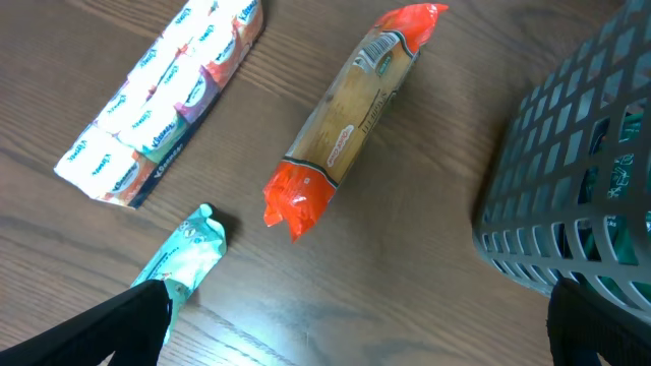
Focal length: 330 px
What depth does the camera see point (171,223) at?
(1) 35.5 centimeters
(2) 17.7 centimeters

(1) 35.5 centimeters

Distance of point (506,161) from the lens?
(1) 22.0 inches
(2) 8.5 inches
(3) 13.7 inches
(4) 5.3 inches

(3) 13.7 inches

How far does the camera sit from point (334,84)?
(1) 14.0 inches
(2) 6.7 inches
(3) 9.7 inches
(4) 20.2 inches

(1) 14.0 inches

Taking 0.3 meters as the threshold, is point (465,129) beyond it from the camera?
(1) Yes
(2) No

(1) Yes

